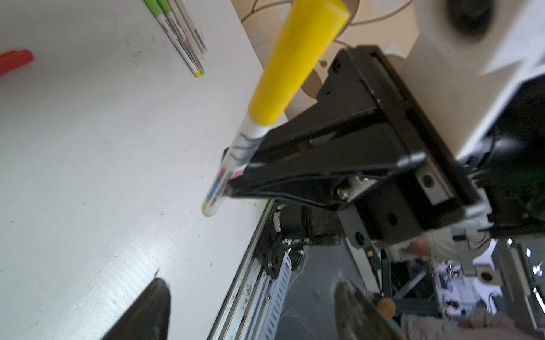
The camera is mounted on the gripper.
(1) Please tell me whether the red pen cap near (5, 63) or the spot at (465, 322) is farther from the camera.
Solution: Between the red pen cap near (5, 63) and the spot at (465, 322), the greater distance from the camera belongs to the spot at (465, 322).
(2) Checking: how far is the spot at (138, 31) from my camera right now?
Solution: The distance between the lens and the spot at (138, 31) is 32.4cm.
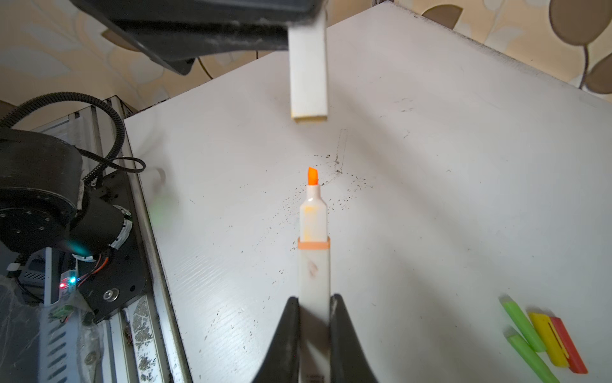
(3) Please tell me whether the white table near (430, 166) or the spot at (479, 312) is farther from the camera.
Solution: Between the white table near (430, 166) and the spot at (479, 312), the greater distance from the camera belongs to the white table near (430, 166).
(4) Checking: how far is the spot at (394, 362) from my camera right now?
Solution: The distance between the lens and the spot at (394, 362) is 21.1cm.
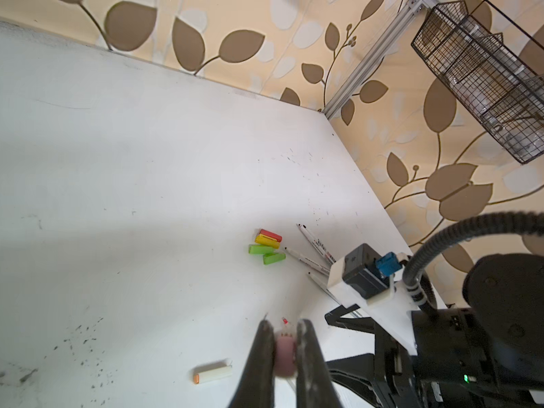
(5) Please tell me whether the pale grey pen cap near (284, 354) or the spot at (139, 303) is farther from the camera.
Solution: Between the pale grey pen cap near (284, 354) and the spot at (139, 303), the greater distance from the camera belongs to the spot at (139, 303).
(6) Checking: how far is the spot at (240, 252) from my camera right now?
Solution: The distance between the lens and the spot at (240, 252) is 35.1cm.
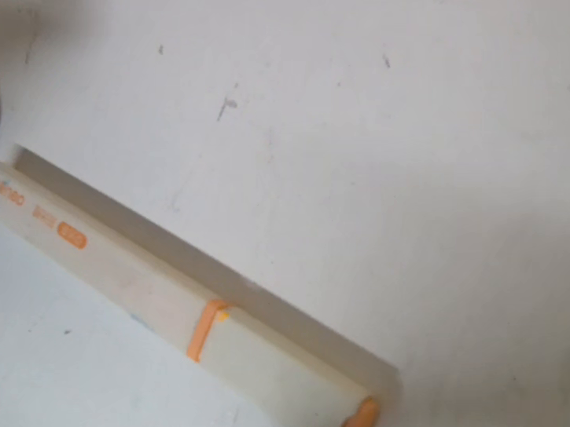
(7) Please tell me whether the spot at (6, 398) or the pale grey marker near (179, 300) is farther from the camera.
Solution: Between the spot at (6, 398) and the pale grey marker near (179, 300), the greater distance from the camera belongs to the spot at (6, 398).
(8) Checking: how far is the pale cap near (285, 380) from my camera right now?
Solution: The distance between the lens and the pale cap near (285, 380) is 10.9cm.
